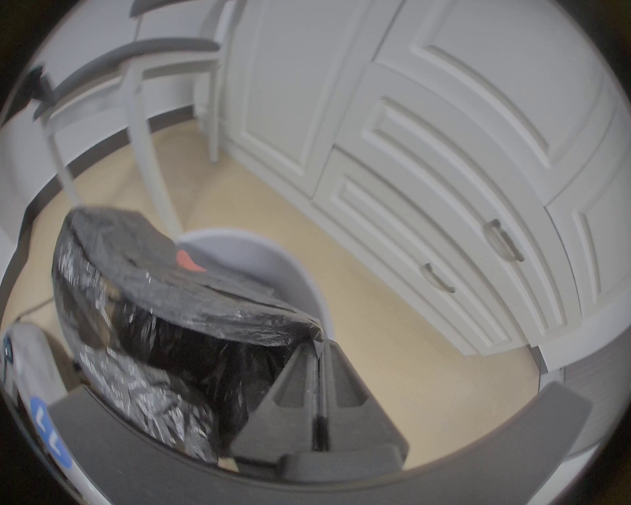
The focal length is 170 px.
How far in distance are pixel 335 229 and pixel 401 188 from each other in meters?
0.244

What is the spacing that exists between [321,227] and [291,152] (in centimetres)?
24.6

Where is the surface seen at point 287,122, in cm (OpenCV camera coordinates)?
(-7.1, -33.8, 37.2)

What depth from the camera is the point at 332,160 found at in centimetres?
37.1

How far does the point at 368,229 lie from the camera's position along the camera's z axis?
0.428 m

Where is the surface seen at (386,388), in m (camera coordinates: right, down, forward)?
(0.185, 0.350, 0.350)

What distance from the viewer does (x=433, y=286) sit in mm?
394

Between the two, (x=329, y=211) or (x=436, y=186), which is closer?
(x=436, y=186)

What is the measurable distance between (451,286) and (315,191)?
0.440 m

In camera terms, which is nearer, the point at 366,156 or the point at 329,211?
the point at 366,156

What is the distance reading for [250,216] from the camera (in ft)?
1.631

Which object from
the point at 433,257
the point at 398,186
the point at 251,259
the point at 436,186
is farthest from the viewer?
the point at 433,257

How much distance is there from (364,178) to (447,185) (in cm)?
17.0

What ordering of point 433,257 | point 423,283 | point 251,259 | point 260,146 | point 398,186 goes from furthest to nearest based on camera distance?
1. point 260,146
2. point 423,283
3. point 433,257
4. point 398,186
5. point 251,259

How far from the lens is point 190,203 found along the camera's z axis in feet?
1.494

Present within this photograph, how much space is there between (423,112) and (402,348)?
557mm

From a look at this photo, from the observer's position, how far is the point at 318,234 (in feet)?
1.765

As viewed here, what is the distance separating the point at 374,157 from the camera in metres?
0.303

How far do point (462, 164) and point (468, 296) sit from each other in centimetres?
32.2

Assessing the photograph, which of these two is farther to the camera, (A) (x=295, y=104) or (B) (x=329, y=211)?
(B) (x=329, y=211)

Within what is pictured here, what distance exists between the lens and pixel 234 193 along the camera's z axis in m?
0.526

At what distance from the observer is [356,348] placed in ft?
1.278

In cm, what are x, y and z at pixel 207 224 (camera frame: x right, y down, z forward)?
(-31.0, -8.2, 44.0)
